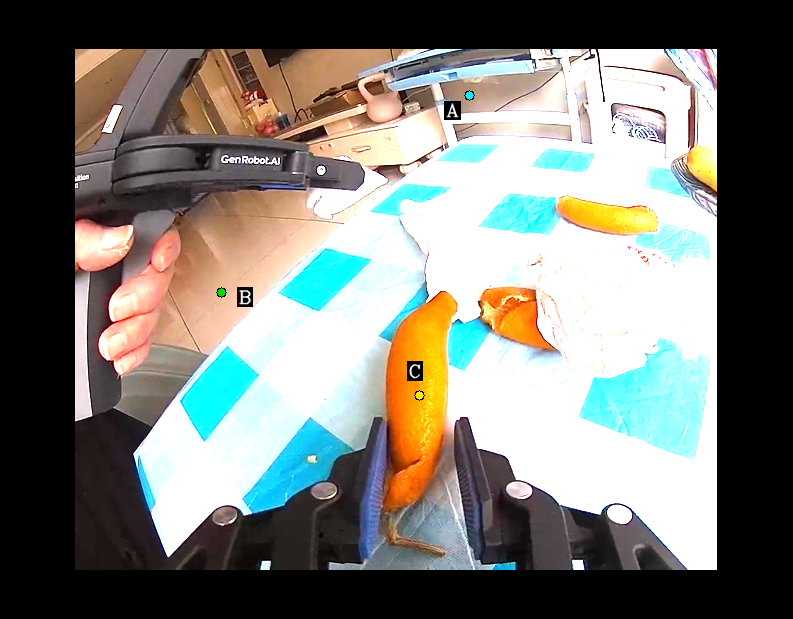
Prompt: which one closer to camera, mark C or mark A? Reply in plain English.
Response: Mark C, by the look of it.

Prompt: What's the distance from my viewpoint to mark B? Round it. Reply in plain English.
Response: 1.42 m from the camera.

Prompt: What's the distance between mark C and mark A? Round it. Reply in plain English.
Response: Straight line: 1.65 m.

